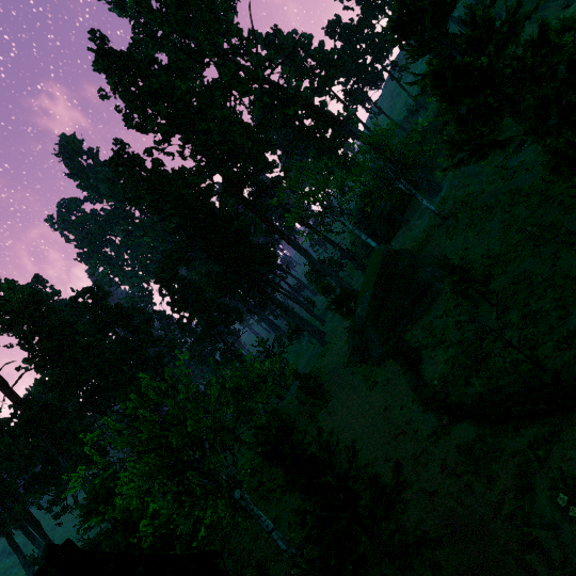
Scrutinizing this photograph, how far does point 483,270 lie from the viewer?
20.6m

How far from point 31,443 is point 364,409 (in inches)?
1854

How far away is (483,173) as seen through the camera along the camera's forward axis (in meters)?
34.3

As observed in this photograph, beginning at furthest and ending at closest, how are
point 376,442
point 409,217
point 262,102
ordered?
1. point 409,217
2. point 262,102
3. point 376,442

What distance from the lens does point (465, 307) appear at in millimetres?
19126

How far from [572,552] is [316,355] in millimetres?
34933

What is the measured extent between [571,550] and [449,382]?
8.46 meters

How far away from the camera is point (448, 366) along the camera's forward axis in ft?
53.9

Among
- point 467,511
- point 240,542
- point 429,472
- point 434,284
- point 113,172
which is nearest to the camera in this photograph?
point 467,511

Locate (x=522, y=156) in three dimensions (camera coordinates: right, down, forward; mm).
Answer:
(19961, -11224, 27869)

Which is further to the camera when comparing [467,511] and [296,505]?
[296,505]

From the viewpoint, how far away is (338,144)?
4754 centimetres

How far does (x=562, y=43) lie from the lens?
1318 cm

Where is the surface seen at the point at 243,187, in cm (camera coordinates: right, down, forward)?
(-595, -1384, 4636)

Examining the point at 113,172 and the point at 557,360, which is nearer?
the point at 557,360

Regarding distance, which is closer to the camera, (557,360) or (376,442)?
(557,360)

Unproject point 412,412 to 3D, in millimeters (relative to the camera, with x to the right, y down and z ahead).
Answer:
(6093, 6026, 16681)

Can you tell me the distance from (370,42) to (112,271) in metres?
69.7

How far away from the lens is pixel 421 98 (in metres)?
68.7

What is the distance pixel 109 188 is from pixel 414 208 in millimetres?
62403

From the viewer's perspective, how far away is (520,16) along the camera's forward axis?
13.7 meters

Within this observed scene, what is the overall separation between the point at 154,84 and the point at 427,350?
3740 cm

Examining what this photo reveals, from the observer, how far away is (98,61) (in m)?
39.5
